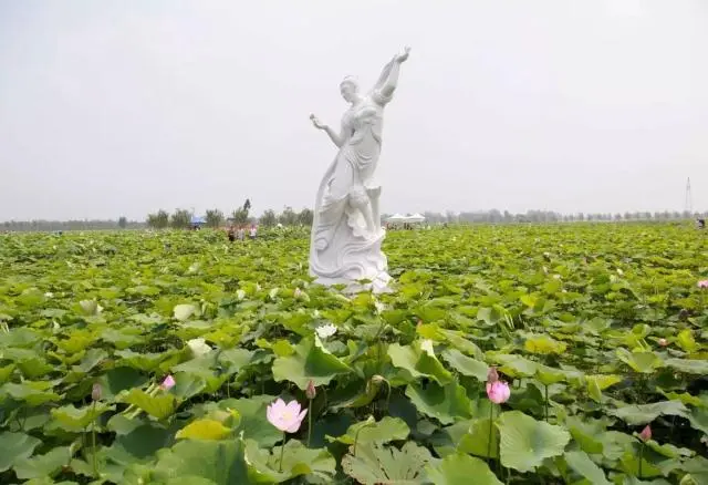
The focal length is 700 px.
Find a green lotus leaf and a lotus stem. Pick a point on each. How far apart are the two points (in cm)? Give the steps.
Green lotus leaf: at (375, 432), depth ≈ 365.3 cm
Lotus stem: at (94, 440), depth ≈ 369.6 cm
Difference in the image plane ≈ 148.5 cm
Depth difference = 369.6 − 365.3 = 4.3 cm
Distance = √(difference in the image plane² + depth difference²) = √(148.5² + 4.3²) = 148.6 cm
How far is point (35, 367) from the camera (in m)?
4.152
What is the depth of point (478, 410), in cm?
388.5
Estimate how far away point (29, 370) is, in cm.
415.6
